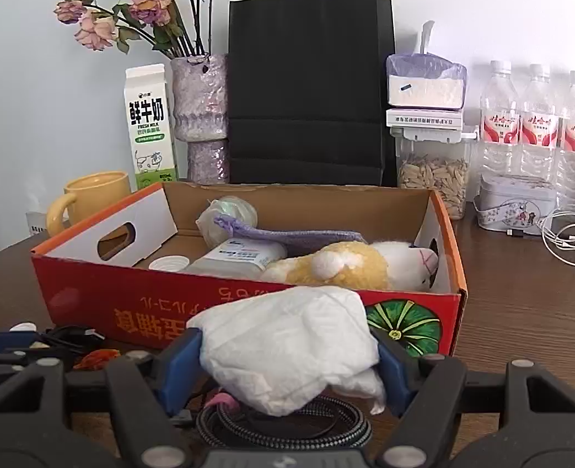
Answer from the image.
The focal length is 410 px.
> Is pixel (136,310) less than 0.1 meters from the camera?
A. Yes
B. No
B. No
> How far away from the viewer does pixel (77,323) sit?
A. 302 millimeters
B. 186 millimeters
A. 302 millimeters
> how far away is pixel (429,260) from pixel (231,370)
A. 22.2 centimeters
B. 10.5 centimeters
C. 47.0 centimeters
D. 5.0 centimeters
A. 22.2 centimeters
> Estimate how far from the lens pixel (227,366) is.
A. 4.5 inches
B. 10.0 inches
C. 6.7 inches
A. 4.5 inches
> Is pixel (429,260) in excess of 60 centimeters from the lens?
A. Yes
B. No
B. No
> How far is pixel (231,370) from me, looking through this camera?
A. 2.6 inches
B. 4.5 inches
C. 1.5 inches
B. 4.5 inches
